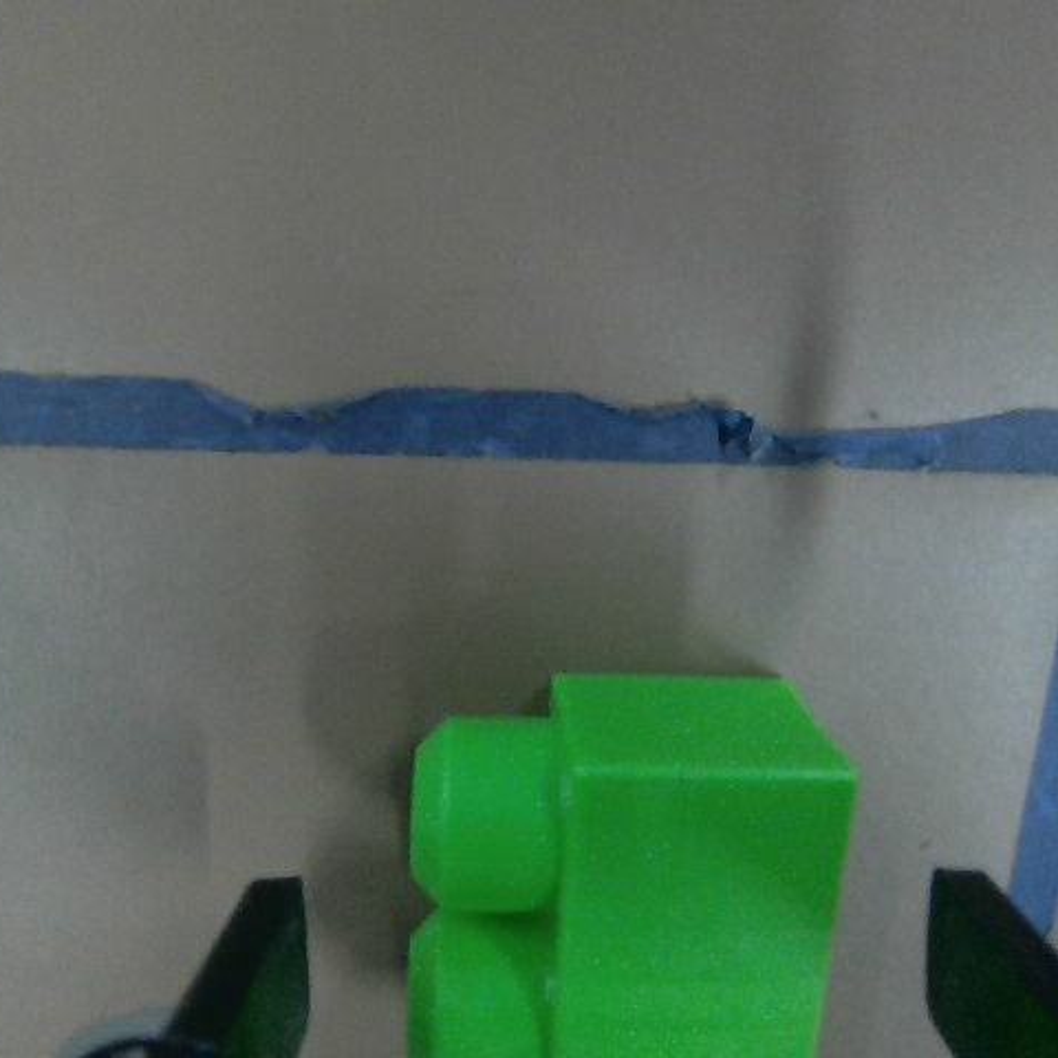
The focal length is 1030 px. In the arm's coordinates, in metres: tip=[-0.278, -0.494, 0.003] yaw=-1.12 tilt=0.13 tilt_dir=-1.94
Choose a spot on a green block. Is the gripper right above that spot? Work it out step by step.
Green block: at (627, 854)
Going straight down, the gripper lands at: (611, 898)
Error right in the picture ≈ -0.002 m
Error up in the picture ≈ 0.022 m
Picture right, in the arm's axes = (cos(yaw), sin(yaw)) = (cos(-1.12), sin(-1.12)) = (0.436, -0.900)
Picture up, in the arm's axes = (-sin(yaw), cos(yaw)) = (0.900, 0.436)
Move = error right × picture right + error up × picture up = -0.002 × (0.436, -0.900) + 0.022 × (0.900, 0.436) = (0.019, 0.011) m
Goal = tip + move = (-0.278, -0.494) + (0.019, 0.011) = (-0.259, -0.483) m
Distance to move = √(0.019² + 0.011²) = 0.022 m
Lined up (within 0.02 m)? 0.022 ≥ 0.02, so no
